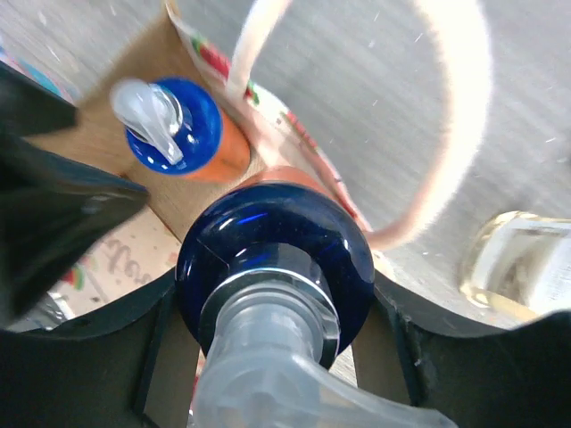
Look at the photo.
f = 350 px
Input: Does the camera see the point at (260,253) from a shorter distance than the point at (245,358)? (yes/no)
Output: No.
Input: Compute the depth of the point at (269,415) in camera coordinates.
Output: 6.0 centimetres.
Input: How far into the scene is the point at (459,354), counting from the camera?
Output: 5.0 centimetres.
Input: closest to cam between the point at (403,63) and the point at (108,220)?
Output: The point at (108,220).
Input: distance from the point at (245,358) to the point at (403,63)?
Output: 32.6 centimetres.
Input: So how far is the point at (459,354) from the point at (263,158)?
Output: 26.9 centimetres.
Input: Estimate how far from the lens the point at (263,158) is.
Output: 30.7 centimetres.
